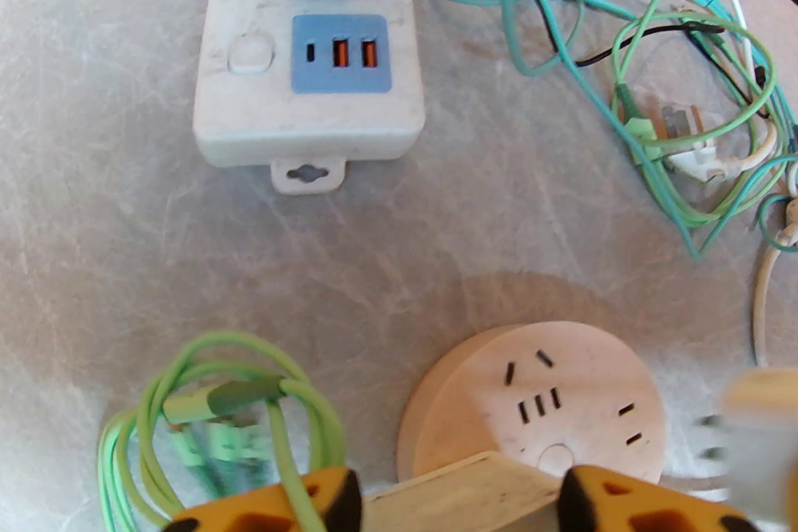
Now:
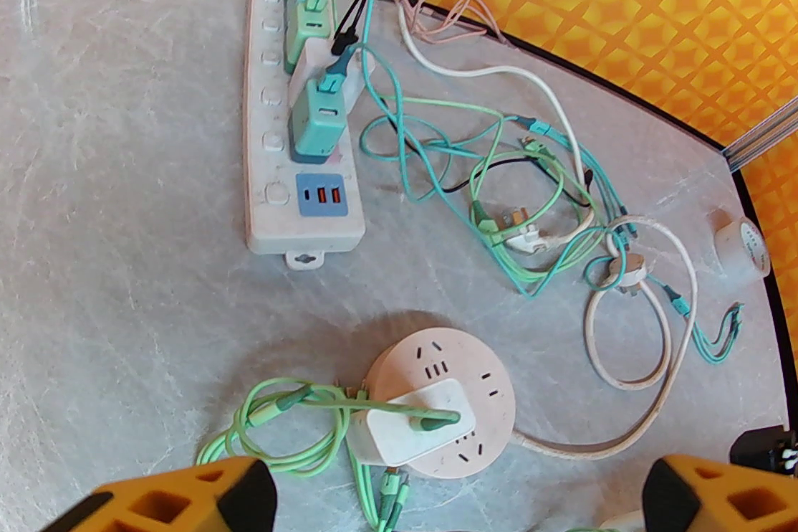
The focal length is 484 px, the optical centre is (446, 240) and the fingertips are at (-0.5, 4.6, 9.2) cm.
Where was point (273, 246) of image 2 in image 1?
[239, 151]
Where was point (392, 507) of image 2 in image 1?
out of view
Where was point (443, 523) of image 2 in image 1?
out of view
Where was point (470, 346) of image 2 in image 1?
[606, 357]
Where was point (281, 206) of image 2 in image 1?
[257, 76]
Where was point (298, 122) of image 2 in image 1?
out of view
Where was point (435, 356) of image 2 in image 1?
[540, 379]
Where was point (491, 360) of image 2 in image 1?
[638, 379]
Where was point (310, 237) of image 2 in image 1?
[311, 134]
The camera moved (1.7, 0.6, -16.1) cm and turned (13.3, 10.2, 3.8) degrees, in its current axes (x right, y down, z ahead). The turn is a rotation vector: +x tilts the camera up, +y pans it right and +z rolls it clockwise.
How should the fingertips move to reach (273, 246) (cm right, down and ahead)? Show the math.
In image 1: (239, 151)
Lens distortion: small
Corrected for the turn = (239, 151) rotated by (-13.3, -10.2, -3.8) degrees = (129, 280)
Parallax in x = 129 − 273 = -144 px
Pixels from centre = 129 − 446 = -317 px
Depth = (focal length × move right − pixels from centre × move ahead) / parallax = (484 × 1.7 − (-317) × (-16.1)) / (-144) = (822.8 − 5103.7) / (-144) = -4280.9 / (-144) = 29.7 cm
Right of the camera ≈ -11.1 cm
Down from the camera ≈ 0.4 cm
Offset = (right, down, depth) − fingertips = (-11.1, 0.4, 29.7) − (-0.5, 4.6, 9.2) = (-10.6, -4.2, 20.5) cm
Between the fingers? no
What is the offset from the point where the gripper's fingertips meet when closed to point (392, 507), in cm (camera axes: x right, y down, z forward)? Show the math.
In image 1: out of view, so can't triangulate
Depth ≈ 26.0 cm
Right of the camera ≈ -3.3 cm
Down from the camera ≈ 16.3 cm
Offset = (right, down, depth) − fingertips = (-3.3, 16.3, 26.0) − (-0.5, 4.6, 9.2) = (-2.8, 11.7, 16.8) cm
Between the fingers? no
